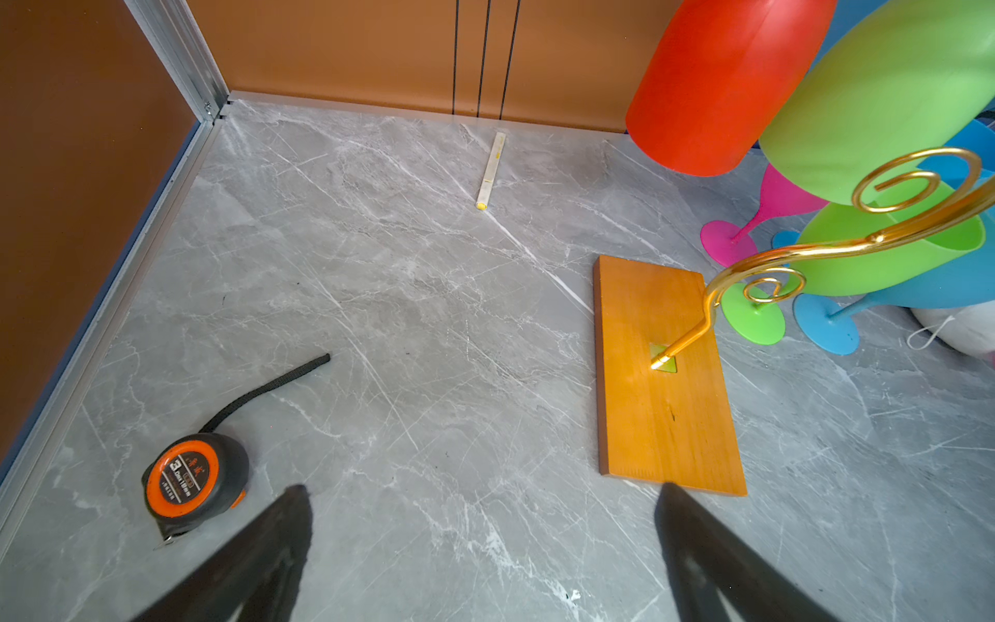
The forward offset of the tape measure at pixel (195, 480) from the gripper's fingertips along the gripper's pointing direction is 4 in.
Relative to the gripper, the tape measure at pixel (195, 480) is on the left.
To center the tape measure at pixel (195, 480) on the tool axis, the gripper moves 8 in to the left and 5 in down.
